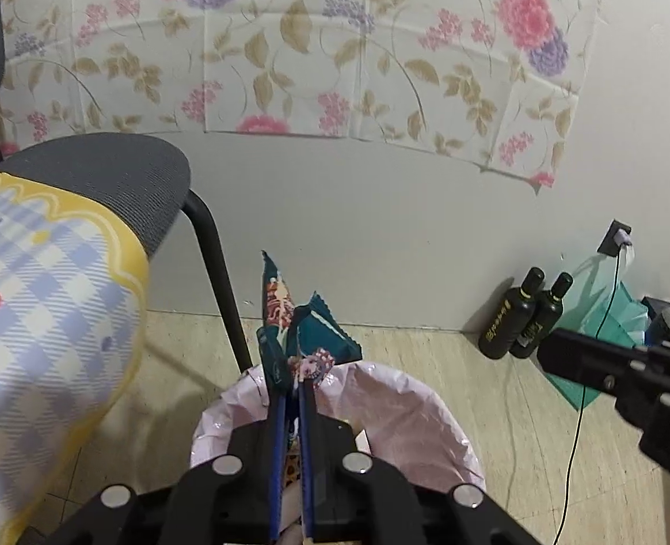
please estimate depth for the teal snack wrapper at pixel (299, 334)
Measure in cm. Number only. 12.7
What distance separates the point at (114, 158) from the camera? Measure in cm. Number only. 24.9
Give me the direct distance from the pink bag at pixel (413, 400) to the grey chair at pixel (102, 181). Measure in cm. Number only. 35.2
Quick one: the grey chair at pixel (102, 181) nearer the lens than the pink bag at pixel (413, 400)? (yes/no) Yes
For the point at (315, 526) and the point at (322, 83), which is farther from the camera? point at (322, 83)
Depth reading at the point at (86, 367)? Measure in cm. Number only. 15.2
